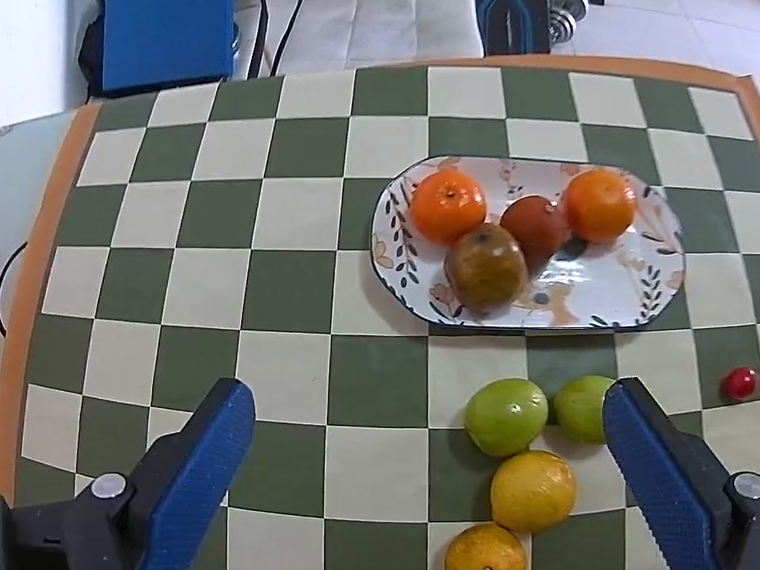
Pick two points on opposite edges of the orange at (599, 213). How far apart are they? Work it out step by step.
True size ≈ 6.2 cm
Edges: (599, 169), (599, 241)
Size in pixels = 241 − 169 = 72 px
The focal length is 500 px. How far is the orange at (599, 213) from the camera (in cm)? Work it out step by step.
Distance = focal length × true size ÷ size in pixels = 500 × 6.2 ÷ 72 = 43.1 cm
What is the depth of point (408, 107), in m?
0.50
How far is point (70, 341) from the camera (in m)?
0.39
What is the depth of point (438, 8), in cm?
101.3
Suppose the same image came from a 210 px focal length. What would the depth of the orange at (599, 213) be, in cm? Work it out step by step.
Distance = focal length × true size ÷ size in pixels = 210 × 6.2 ÷ 72 = 18.1 cm
